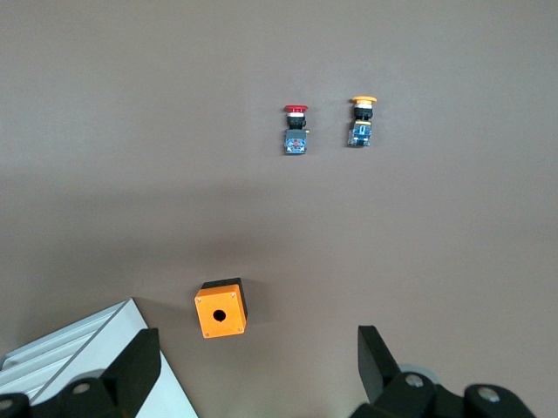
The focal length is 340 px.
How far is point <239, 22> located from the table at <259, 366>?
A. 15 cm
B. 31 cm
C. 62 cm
C
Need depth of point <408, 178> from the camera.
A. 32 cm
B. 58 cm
B
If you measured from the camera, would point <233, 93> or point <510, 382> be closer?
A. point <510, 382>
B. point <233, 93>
B
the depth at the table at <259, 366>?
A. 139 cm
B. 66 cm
B
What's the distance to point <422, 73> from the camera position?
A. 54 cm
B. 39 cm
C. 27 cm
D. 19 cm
A
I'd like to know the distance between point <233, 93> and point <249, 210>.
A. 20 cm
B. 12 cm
A
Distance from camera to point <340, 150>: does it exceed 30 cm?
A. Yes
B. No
A
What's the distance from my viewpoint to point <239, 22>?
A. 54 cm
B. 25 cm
A
